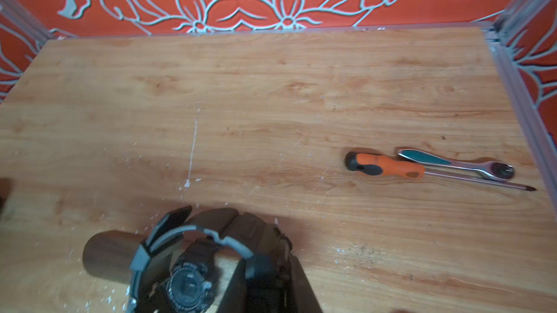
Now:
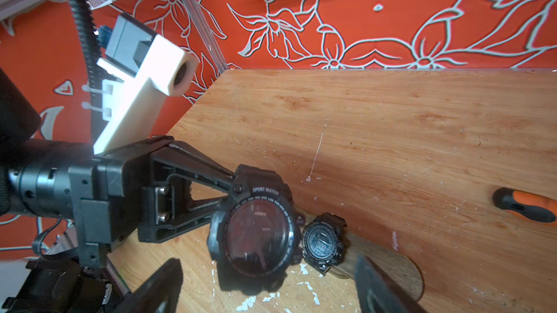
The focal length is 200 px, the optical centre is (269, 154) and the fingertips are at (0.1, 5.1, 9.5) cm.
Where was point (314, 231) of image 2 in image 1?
[179, 275]
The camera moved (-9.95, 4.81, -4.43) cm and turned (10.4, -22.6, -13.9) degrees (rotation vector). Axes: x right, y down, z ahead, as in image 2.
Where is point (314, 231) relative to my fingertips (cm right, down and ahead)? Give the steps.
Same point in image 1: (179, 275)
Lens distortion: small
Corrected for the turn = (179, 275) rotated by (-10.4, 22.6, 13.9) degrees = (228, 294)
Disparity in x = 228 - 314 = -86 px
Pixels from centre = 228 - 269 = -41 px
Depth = (focal length × move right - pixels from centre × move ahead) / disparity = (200 × (-9.95) - (-41) × (-4.43)) / (-86) = (-1990 - 181.63) / (-86) = -2171.63 / (-86) = 25.3 cm
Right of the camera ≈ 5.7 cm
Down from the camera ≈ 9.1 cm
From the fingertips = (right, down, depth) - fingertips = (5.7, 9.1, 25.3) - (0.1, 5.1, 9.5) = (5.6, 4.0, 15.8) cm
Is that point where the fingertips would close? no
